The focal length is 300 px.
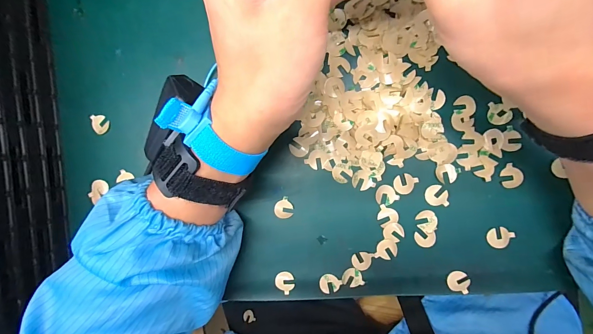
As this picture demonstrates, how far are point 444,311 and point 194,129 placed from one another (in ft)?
1.449

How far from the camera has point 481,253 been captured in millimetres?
246

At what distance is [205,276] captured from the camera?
224 mm

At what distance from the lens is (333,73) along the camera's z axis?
0.253 meters

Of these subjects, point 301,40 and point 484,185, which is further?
point 484,185

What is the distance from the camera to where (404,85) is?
9.58 inches

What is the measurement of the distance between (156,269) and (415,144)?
21.6 centimetres

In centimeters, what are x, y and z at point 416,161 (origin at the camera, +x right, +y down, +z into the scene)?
(10.2, -0.5, 24.9)

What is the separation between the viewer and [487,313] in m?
0.416

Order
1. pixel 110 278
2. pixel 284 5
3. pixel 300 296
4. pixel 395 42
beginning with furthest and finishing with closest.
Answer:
1. pixel 300 296
2. pixel 395 42
3. pixel 110 278
4. pixel 284 5

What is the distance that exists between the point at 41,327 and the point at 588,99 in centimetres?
36.6

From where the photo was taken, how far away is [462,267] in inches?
9.77

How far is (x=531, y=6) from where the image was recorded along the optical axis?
0.385ft

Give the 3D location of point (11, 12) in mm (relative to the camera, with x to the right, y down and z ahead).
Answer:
(-246, -134, 260)

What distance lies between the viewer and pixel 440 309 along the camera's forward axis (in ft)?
1.432

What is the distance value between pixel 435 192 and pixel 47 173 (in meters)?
0.356

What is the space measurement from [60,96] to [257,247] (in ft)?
0.794

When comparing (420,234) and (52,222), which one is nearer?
(420,234)

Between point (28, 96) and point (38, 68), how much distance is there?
0.095ft

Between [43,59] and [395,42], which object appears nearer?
[395,42]

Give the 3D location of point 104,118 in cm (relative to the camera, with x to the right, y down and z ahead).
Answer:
(-18.5, -4.7, 29.0)

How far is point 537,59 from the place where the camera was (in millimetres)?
130

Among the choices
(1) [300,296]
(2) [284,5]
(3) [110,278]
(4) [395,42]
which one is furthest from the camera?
(1) [300,296]
